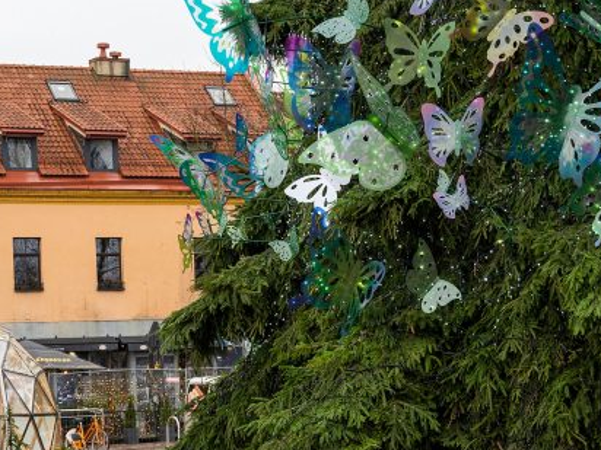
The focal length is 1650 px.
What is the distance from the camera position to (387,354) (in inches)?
417

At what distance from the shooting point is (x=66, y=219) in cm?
3894

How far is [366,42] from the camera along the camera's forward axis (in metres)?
11.9

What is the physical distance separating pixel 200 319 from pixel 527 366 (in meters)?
2.97

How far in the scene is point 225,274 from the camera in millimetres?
12247

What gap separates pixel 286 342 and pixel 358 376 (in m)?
1.47

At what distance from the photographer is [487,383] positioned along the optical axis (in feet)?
33.5

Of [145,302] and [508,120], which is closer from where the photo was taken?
[508,120]

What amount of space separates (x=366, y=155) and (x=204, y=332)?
2315 mm

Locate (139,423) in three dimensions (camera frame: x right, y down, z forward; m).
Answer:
(-3.54, 4.36, 36.26)

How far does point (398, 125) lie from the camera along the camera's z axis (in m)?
10.8

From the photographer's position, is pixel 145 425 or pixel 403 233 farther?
pixel 145 425

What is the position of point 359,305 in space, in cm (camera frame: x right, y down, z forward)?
(39, 53, 1108)

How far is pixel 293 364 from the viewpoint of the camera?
38.8 feet

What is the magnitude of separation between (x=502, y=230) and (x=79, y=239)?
29.3 metres

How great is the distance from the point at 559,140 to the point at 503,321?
46.5 inches

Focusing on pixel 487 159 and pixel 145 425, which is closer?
pixel 487 159

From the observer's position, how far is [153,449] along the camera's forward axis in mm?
33195

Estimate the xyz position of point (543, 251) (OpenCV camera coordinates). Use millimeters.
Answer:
(1470, 158, 10127)

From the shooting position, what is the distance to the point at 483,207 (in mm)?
10747

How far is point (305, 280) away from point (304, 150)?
101 centimetres
